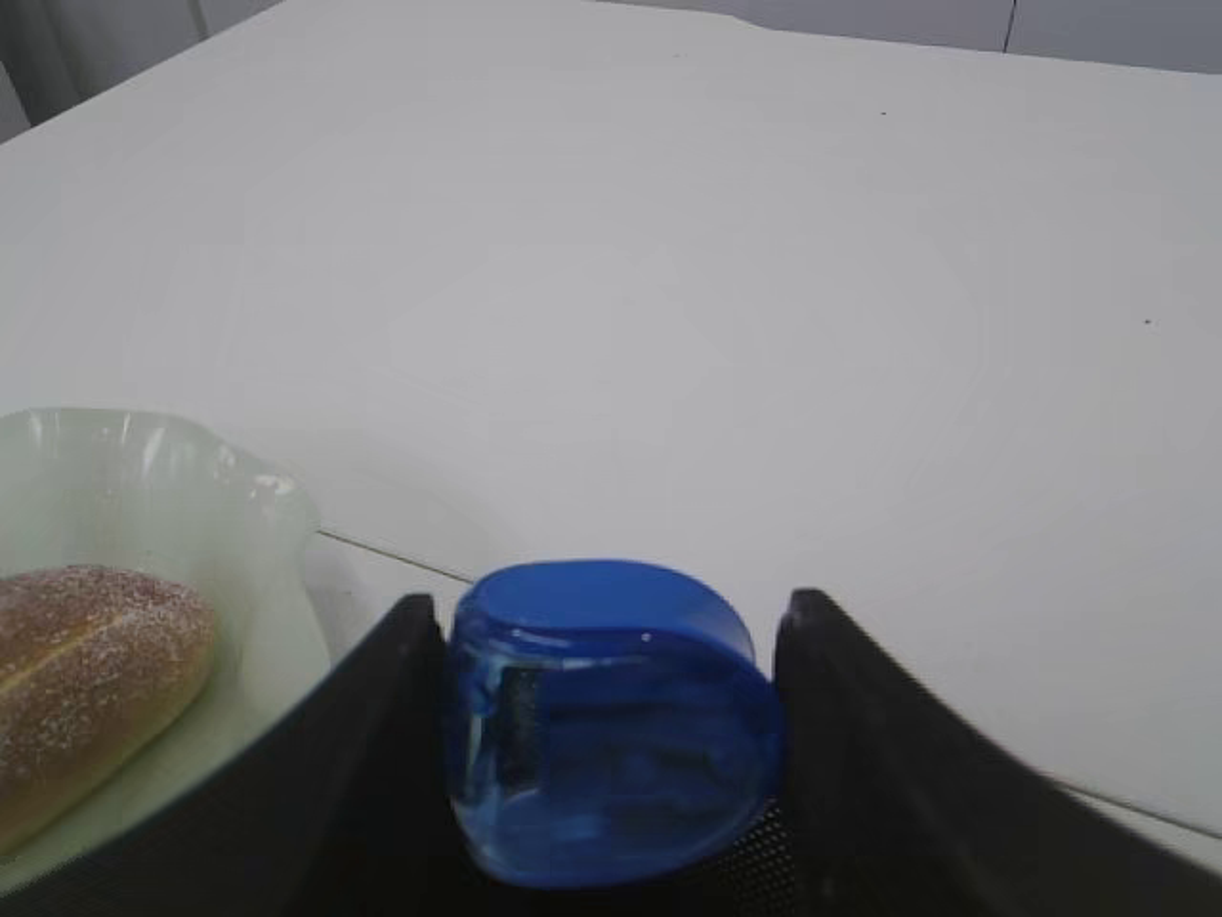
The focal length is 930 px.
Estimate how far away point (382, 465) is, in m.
0.39
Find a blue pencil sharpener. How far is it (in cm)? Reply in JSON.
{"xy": [611, 719], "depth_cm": 10.7}
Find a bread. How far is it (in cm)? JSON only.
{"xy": [84, 648], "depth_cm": 26.1}
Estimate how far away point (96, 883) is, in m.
0.06
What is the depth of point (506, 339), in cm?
45.4
